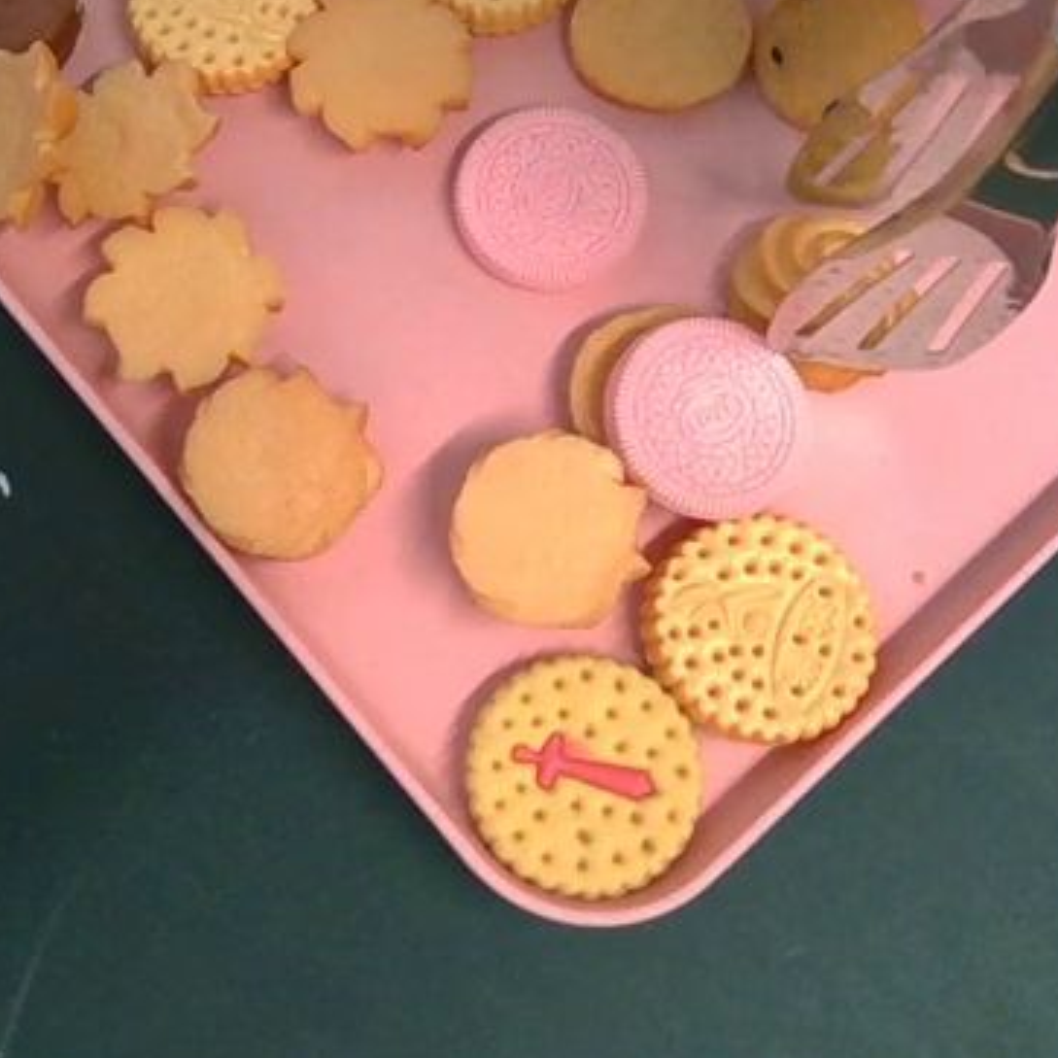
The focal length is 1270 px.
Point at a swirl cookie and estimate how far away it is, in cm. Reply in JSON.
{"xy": [762, 610], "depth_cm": 26.1}
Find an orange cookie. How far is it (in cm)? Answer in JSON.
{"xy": [185, 298], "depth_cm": 27.7}
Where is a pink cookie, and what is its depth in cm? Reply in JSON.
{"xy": [546, 173], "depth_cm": 29.1}
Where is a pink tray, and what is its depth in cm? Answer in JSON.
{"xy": [974, 456], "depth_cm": 27.9}
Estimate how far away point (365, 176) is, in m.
0.30
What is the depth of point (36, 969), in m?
0.26
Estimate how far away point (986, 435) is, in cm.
28.0
